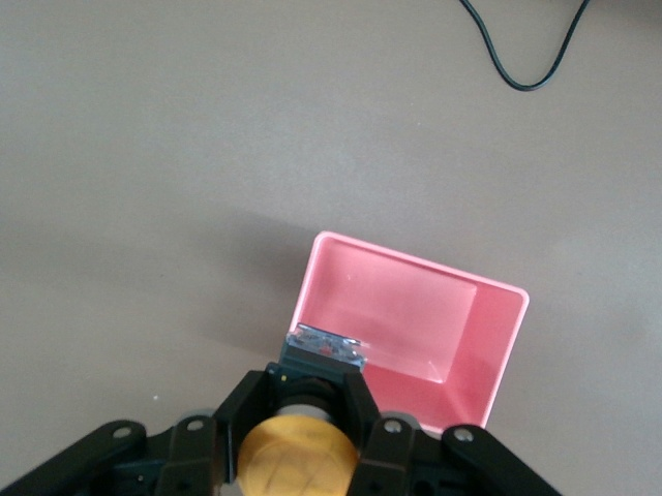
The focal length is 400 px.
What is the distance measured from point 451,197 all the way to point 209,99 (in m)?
0.209

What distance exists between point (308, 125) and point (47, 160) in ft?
0.709

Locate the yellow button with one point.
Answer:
(297, 455)

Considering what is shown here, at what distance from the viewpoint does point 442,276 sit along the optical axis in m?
0.325

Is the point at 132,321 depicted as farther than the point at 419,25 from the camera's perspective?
Yes

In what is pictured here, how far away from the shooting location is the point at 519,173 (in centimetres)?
31.9

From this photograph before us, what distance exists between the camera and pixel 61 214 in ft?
1.075

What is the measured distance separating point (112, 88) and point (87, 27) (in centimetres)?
5.0

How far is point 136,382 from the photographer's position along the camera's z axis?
13.39 inches

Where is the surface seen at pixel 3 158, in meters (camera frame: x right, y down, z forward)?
(-0.270, -0.075, 0.324)

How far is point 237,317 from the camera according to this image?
0.333 meters

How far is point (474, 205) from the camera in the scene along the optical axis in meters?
0.322

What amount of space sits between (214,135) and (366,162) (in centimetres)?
12.4

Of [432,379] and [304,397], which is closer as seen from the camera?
[304,397]

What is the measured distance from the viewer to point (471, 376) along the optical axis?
0.983 feet

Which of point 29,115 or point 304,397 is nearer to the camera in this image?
point 304,397

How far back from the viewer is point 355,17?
0.310 m

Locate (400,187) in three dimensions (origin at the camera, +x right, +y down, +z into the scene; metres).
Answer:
(0.054, -0.050, 0.321)
